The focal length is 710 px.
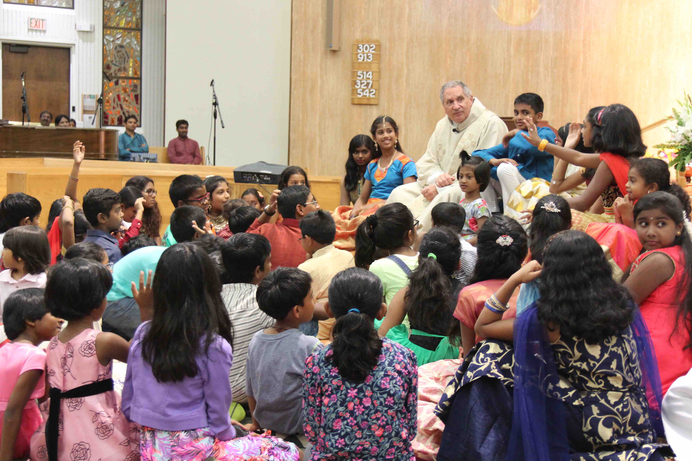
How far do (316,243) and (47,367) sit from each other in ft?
5.16

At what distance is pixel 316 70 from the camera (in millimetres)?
9506

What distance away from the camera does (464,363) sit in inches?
95.2

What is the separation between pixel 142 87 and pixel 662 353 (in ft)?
42.1

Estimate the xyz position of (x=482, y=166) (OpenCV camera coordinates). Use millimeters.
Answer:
(848, -398, 4384)

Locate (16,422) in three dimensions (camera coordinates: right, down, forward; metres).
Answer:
(-1.17, 0.68, 2.54)

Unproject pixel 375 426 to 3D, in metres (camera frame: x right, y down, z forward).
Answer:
(0.09, 0.61, 2.23)

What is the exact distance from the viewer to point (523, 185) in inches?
170

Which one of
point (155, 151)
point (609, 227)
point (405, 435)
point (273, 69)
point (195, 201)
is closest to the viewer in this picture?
point (405, 435)

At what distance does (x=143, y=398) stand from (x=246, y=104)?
865 cm

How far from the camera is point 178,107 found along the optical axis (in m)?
11.0

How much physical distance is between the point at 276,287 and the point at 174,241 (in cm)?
183

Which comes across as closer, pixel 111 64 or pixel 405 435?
pixel 405 435

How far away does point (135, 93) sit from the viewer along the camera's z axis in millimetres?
13928

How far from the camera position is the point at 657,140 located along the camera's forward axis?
845 cm

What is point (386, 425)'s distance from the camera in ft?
7.33

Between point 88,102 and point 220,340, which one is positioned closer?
point 220,340

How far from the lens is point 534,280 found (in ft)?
7.55

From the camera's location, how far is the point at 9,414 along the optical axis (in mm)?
2527

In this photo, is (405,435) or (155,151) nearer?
(405,435)

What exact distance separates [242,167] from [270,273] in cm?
343

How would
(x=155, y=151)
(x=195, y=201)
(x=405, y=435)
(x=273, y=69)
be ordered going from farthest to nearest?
(x=155, y=151) → (x=273, y=69) → (x=195, y=201) → (x=405, y=435)

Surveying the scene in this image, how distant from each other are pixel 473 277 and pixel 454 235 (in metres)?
0.39
